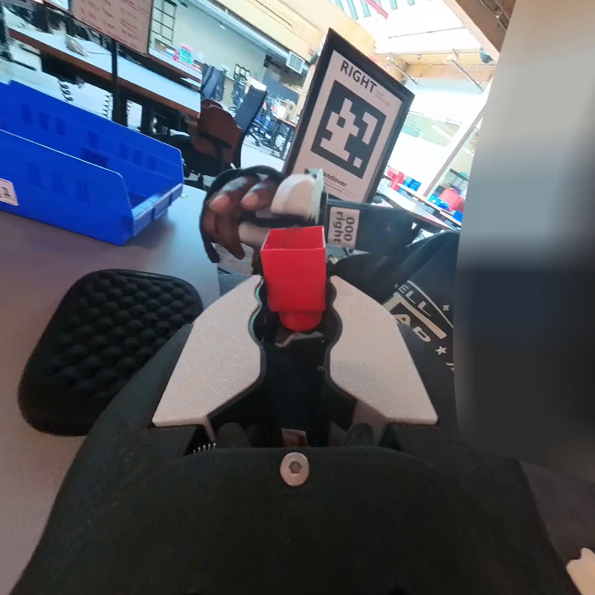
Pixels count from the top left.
The z-distance from the camera to pixel (134, 413) is 63 mm.
distance from pixel (310, 425) to pixel (134, 413) is roughly 231 mm
Pixel (466, 38) is at a depth of 4088 mm.
The distance from pixel (337, 234) to pixel (368, 220) is 34 mm.
Of pixel (368, 220) and pixel (392, 120), the more remote from the camera is pixel (392, 120).
From the lens, pixel (310, 425) is about 262 mm away.
